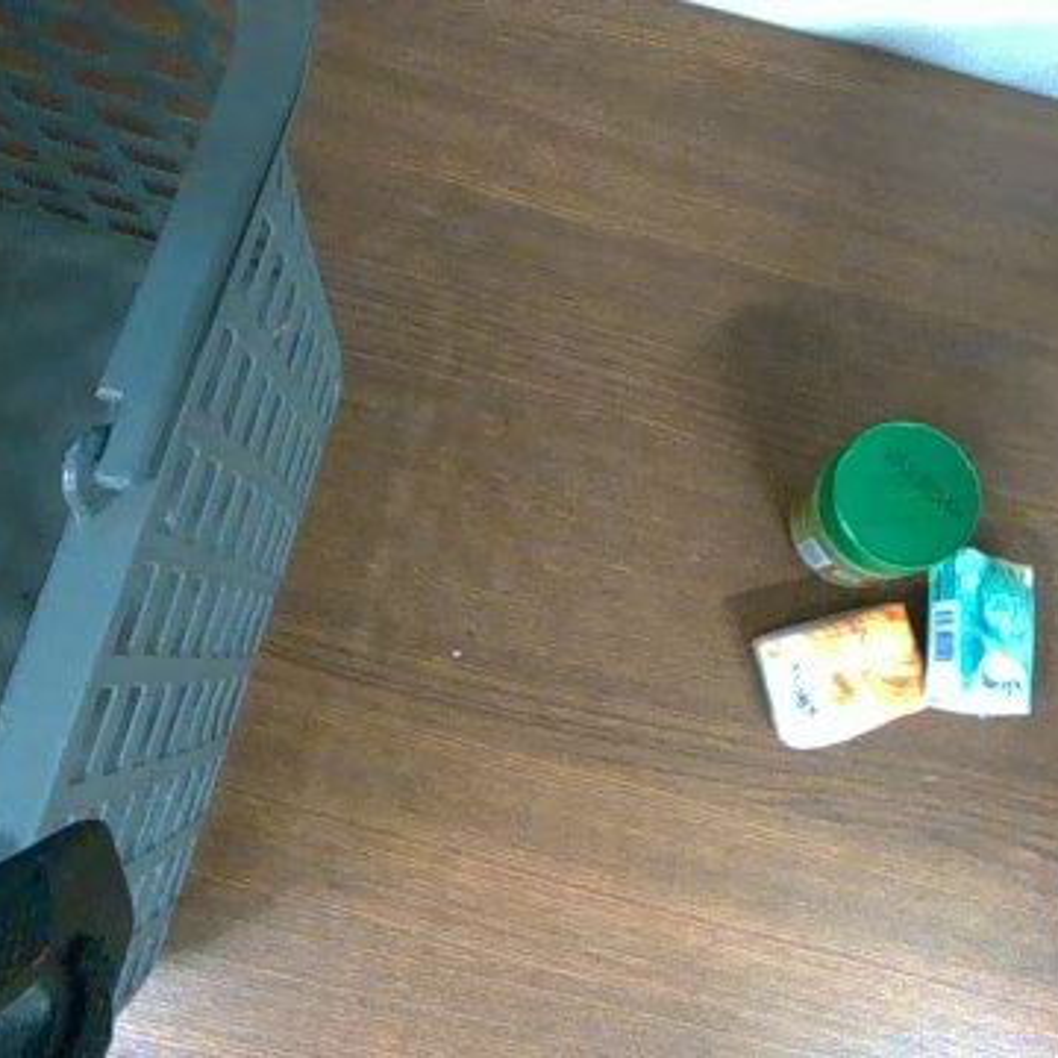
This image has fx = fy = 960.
Is the left half of the image free of the green-lidded jar?
Answer:
yes
Suppose a fan blew on the green-lidded jar from the side that faces away from the centre of the picture. Which way would it get pushed, right or left?
Answer:
left
